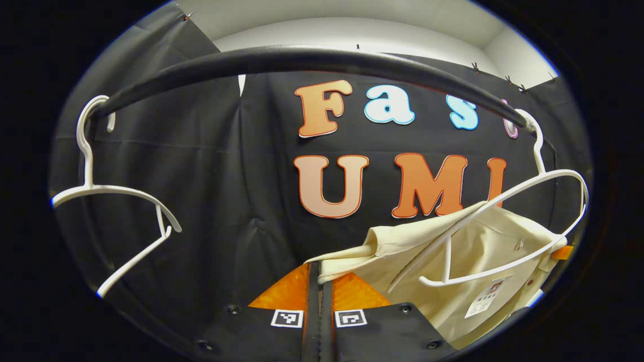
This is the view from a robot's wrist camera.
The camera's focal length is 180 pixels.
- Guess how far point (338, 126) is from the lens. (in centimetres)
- About 77.7 cm
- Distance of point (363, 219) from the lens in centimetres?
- About 76.4 cm
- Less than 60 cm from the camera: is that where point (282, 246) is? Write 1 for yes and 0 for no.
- 0
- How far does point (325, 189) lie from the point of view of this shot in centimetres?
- About 79.4 cm
